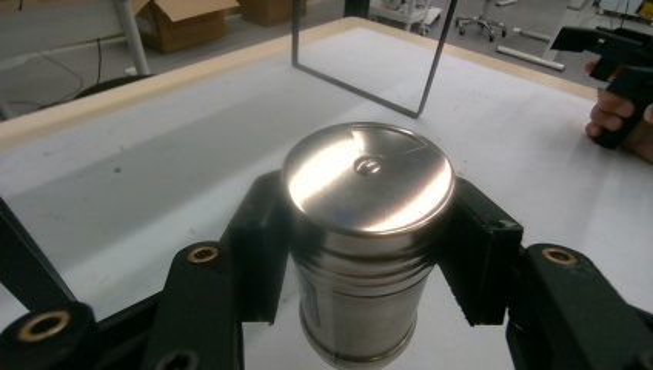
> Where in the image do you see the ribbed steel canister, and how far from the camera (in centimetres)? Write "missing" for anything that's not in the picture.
column 364, row 232, 5.9 cm
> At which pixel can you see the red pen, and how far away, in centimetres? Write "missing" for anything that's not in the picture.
missing
